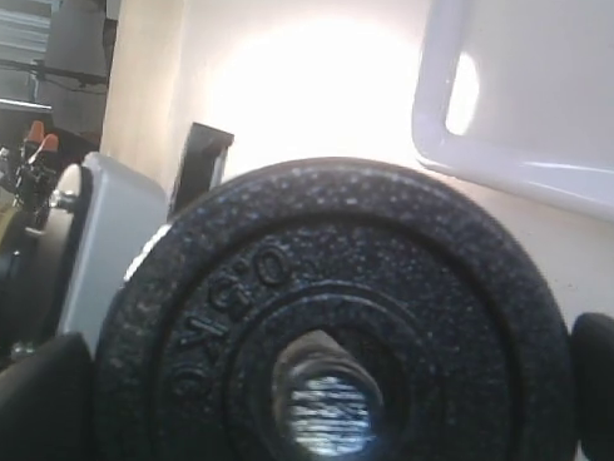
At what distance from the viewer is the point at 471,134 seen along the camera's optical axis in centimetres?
30.2

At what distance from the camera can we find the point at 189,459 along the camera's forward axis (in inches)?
3.73

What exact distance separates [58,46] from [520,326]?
3.259 meters

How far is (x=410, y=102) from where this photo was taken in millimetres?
360

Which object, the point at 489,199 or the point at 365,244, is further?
the point at 489,199

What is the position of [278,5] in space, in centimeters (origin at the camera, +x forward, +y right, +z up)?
(61.0, -2.8, 22.1)

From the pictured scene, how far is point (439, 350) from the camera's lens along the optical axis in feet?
0.318

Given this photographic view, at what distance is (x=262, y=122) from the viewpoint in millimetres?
604

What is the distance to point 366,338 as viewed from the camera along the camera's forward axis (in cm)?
9.7

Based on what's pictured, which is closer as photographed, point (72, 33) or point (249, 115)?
point (249, 115)

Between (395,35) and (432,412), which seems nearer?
(432,412)

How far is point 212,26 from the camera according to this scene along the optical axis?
859 mm

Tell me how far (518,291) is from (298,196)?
0.038m

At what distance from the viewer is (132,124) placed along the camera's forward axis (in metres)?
1.477

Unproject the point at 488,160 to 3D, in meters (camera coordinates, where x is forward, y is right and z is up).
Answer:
(0.287, 0.084, 0.032)

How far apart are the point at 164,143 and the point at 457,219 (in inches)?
39.60

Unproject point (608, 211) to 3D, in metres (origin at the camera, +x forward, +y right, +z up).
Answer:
(0.223, 0.109, 0.007)

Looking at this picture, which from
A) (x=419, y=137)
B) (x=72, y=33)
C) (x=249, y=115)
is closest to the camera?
(x=419, y=137)

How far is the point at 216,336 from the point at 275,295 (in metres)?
0.011

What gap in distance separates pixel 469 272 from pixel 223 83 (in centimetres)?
70.0

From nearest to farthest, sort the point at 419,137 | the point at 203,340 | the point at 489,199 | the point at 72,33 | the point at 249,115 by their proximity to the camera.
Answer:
the point at 203,340, the point at 489,199, the point at 419,137, the point at 249,115, the point at 72,33

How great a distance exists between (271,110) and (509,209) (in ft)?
1.156

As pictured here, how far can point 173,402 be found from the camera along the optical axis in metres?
0.095
